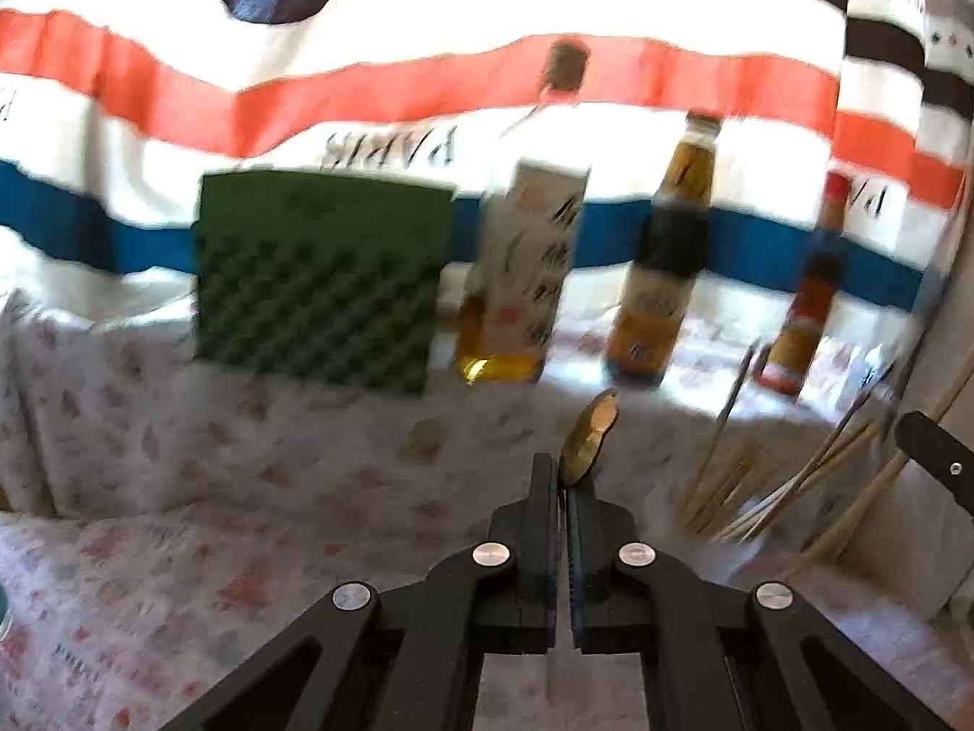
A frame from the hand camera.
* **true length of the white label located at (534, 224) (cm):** 13.5
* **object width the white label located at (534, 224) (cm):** 6.3
